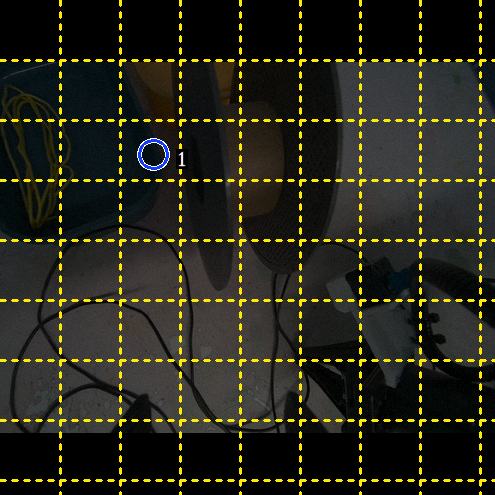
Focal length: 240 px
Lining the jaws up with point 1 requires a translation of 63 mm to the left and 72 mm up.
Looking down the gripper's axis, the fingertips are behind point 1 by 216 mm.
